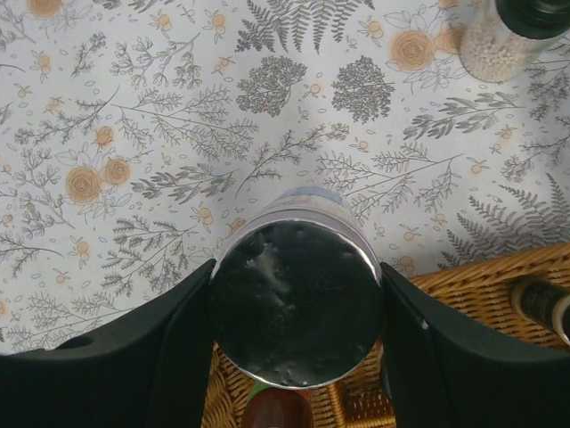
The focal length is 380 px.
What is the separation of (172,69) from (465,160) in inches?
11.97

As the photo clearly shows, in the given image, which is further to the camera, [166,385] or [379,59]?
[379,59]

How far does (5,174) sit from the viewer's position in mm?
427

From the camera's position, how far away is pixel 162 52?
15.72 inches

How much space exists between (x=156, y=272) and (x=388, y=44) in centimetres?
32.3

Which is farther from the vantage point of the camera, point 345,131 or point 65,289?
point 65,289

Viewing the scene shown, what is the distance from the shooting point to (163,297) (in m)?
0.103

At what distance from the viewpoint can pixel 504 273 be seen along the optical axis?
0.289 meters

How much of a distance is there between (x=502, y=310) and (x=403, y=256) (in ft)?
0.328

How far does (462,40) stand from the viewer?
34.5cm

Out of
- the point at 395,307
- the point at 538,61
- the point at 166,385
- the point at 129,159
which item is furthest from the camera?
the point at 129,159

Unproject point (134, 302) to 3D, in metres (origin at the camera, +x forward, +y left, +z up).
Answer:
(0.402, 0.155, -0.092)

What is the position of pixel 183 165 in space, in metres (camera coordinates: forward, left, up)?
(0.395, 0.102, 0.049)

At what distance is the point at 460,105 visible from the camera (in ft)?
1.152

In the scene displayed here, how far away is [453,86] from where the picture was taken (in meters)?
0.352

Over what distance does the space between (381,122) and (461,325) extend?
306mm

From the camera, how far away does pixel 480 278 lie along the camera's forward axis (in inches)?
11.46

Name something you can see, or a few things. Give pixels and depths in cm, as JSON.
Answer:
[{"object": "basket", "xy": [496, 275], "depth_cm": 29.0}, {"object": "green-lidded jar", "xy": [297, 312], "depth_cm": 11.9}]
